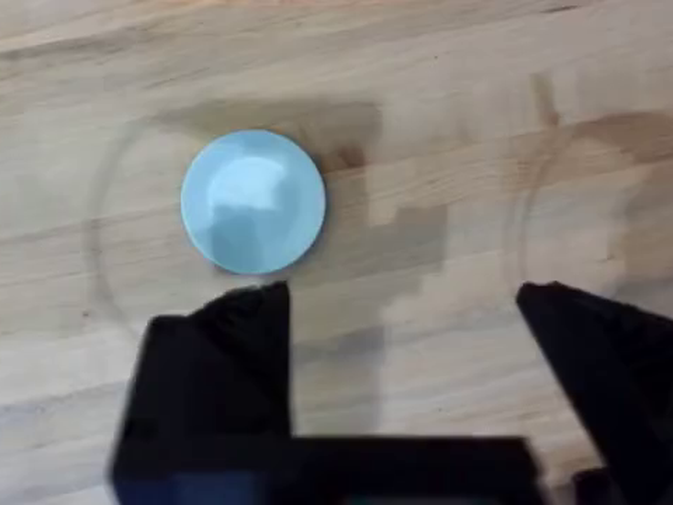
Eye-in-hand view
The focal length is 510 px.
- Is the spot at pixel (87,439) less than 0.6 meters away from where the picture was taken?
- Yes
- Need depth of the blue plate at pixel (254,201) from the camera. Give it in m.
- Approximately 0.409 meters
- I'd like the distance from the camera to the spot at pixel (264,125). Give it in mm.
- Approximately 405 millimeters
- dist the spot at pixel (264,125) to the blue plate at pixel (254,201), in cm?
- Approximately 6.1 centimeters
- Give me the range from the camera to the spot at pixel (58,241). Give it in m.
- Approximately 0.394 meters
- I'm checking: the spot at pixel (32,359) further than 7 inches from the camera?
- Yes
